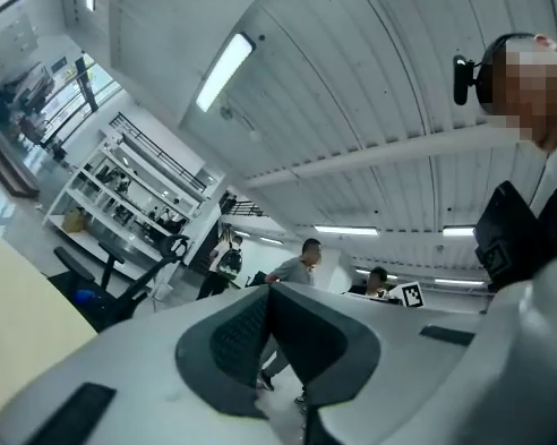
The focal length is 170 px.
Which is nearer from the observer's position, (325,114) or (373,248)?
(325,114)

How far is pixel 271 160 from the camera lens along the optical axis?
8.970 ft

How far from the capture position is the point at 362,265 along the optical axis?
4943 mm

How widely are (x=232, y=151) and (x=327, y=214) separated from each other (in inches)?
91.46

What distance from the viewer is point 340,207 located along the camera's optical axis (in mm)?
3141

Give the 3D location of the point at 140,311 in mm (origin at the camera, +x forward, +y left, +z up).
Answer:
(1647, 1656, -1173)

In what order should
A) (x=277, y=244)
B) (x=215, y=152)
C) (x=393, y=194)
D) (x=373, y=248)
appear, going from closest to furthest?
(x=393, y=194) < (x=215, y=152) < (x=373, y=248) < (x=277, y=244)

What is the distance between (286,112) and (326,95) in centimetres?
53.3

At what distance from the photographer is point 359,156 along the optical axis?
180.8cm

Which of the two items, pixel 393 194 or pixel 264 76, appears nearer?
pixel 264 76

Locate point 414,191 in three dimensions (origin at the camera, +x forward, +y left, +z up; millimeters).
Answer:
(1992, -1868, 361)

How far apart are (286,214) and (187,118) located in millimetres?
3199

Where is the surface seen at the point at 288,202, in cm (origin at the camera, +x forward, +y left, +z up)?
(381.7, -22.0, 45.7)

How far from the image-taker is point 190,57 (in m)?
1.34

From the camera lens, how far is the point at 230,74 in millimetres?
1173

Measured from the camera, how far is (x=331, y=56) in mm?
1032

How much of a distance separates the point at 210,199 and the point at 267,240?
3196 millimetres

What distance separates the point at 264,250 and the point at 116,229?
4.35m

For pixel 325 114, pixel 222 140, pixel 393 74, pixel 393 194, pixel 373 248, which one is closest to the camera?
pixel 393 74

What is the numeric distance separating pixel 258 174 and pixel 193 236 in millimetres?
1741

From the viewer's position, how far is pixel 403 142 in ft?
4.77

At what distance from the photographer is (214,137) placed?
108.19 inches

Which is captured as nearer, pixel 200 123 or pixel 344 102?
pixel 344 102
